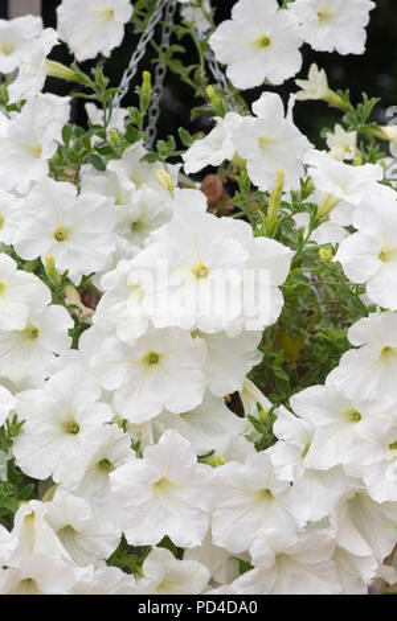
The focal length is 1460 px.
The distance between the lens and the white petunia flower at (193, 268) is 86 centimetres.
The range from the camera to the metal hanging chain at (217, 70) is 111 centimetres.
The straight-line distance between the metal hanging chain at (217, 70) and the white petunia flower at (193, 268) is 30 centimetres.
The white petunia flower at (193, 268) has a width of 8 centimetres.
